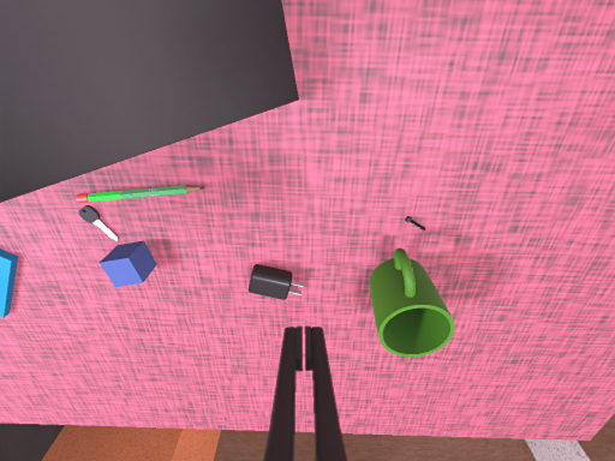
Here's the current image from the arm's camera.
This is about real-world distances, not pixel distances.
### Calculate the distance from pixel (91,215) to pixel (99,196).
Approx. 3 cm

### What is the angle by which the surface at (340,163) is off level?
Approx. 0 degrees

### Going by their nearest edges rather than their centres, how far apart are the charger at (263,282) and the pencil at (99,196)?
Approx. 10 cm

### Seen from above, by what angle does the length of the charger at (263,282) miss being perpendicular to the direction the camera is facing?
Approx. 15 degrees

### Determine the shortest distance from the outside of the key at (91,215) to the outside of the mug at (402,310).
Approx. 29 cm

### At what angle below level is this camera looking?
Approx. 60 degrees

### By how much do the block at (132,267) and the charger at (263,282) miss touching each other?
Approx. 11 cm

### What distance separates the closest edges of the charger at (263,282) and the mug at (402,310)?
Approx. 8 cm

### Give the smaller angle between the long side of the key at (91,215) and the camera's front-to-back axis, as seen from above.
Approx. 34 degrees

